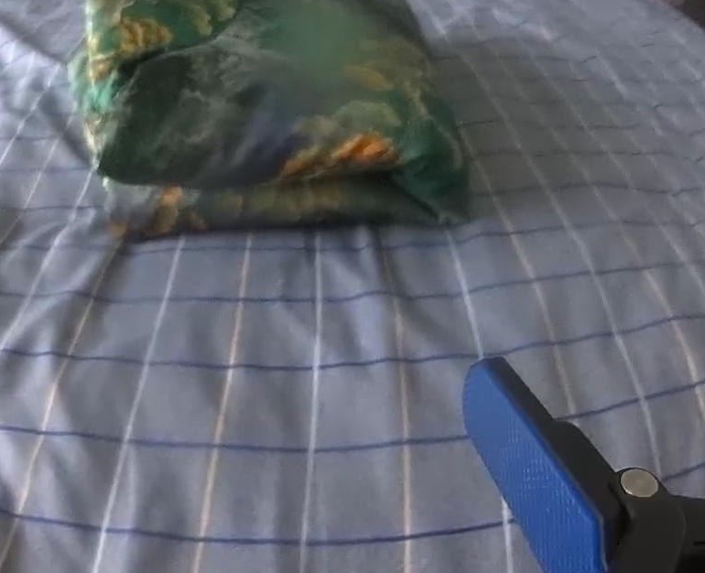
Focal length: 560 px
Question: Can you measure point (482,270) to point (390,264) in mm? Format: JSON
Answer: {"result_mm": 62}

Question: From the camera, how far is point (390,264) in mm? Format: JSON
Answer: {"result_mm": 378}

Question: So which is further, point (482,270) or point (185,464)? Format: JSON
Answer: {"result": "point (482,270)"}

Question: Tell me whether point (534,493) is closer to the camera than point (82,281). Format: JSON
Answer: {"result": true}

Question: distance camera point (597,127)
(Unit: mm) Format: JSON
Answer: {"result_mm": 517}

